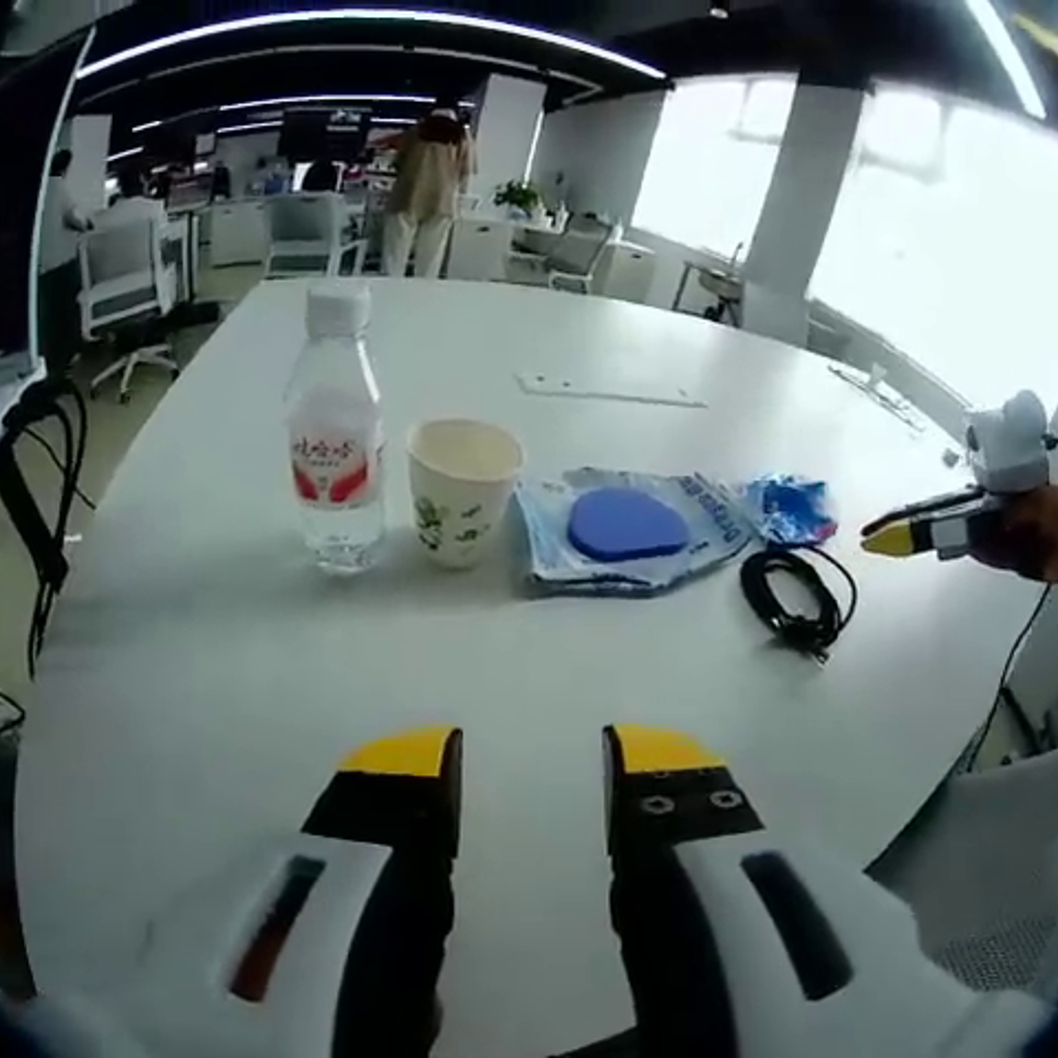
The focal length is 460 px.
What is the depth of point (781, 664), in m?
0.298
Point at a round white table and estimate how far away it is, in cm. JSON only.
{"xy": [190, 684], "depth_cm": 19.8}
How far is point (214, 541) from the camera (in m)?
0.278
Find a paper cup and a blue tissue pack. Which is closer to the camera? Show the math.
Paper cup: at (463, 490), depth ≈ 26.1 cm
Blue tissue pack: at (785, 508), depth ≈ 44.1 cm
Comparison: 26.1 < 44.1
Answer: paper cup
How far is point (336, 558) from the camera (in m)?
0.274
